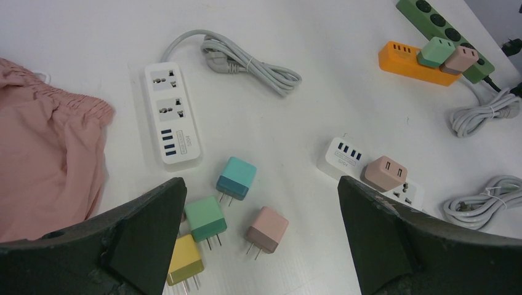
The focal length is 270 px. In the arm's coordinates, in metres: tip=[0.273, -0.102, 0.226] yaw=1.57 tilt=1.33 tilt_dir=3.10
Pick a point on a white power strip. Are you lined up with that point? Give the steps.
White power strip: at (176, 131)
Where the gripper would land if lowered vertically: (233, 233)
Offset right in the picture ~ -0.082 m
Offset up in the picture ~ 0.122 m
Picture right, in the arm's axes = (cos(yaw), sin(yaw)) = (cos(1.57), sin(1.57)) = (0.001, 1.000)
Picture up, in the arm's axes = (-sin(yaw), cos(yaw)) = (-1.000, 0.001)
Move = offset right * picture right + offset up * picture up = -0.082 * (0.001, 1.000) + 0.122 * (-1.000, 0.001) = (-0.122, -0.082) m
Goal = tip + move = (0.273, -0.102) + (-0.122, -0.082) = (0.151, -0.184) m
Distance to move = sqrt((-0.122)**2 + (-0.082)**2) = 0.147 m
Lined up (within 0.02 m)? 0.147 >= 0.02, so no
